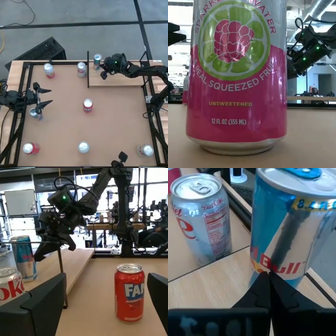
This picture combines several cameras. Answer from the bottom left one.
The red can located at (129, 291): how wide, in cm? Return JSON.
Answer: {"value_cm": 6.2}
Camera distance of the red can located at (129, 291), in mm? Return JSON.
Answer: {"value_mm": 309}
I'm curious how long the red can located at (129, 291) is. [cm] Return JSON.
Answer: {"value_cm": 12.9}
